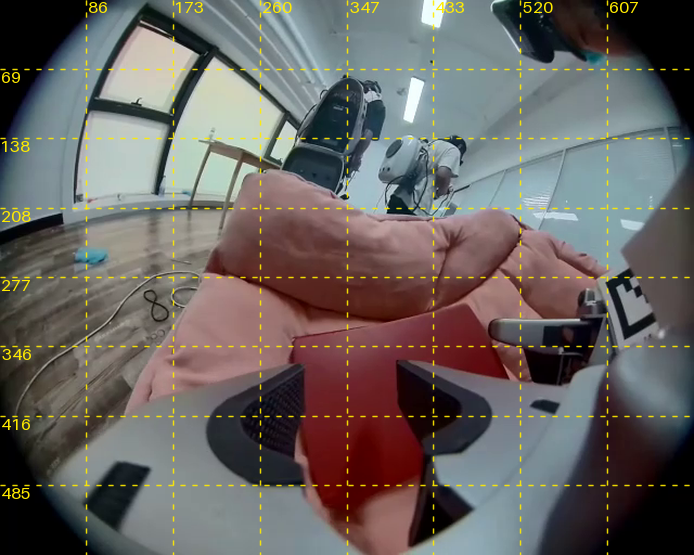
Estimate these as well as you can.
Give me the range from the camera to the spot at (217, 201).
165.0 cm
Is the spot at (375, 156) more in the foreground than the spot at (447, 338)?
no
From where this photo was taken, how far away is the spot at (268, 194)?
17.5 cm
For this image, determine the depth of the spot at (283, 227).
17.7 cm
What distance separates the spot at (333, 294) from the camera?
22.1 cm
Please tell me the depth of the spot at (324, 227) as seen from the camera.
19.3 cm
